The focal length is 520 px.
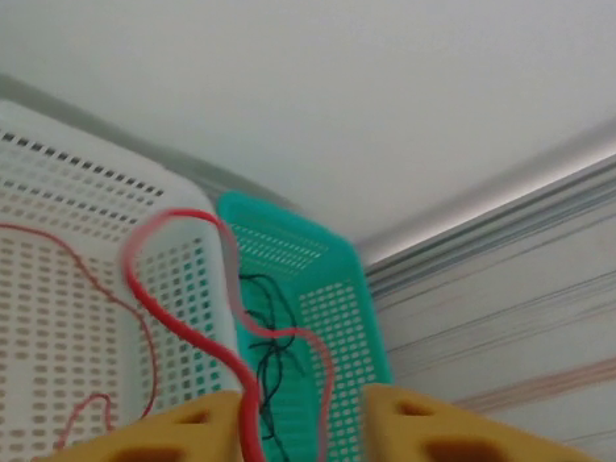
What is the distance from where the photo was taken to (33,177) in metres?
0.399

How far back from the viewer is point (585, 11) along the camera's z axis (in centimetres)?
53.1

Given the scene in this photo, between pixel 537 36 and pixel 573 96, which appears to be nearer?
pixel 537 36

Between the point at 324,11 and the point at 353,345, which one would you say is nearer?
the point at 324,11

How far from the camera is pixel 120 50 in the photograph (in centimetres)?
46.0

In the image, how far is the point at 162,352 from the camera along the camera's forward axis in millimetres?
452

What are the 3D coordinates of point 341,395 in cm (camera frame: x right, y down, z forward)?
(4.2, 20.4, 64.3)

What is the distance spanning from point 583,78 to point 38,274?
0.646 meters

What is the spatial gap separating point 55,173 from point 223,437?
391 mm

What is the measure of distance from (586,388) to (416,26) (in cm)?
54.1

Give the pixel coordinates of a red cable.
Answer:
(250, 437)

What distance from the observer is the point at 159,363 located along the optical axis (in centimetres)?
44.8

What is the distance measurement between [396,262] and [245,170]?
0.354 metres

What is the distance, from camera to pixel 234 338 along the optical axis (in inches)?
17.15

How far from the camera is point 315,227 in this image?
0.636 m

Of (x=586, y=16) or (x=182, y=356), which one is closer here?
(x=182, y=356)

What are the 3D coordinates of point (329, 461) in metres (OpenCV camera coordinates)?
(0.026, 0.277, 0.620)

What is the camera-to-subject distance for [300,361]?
2.185ft
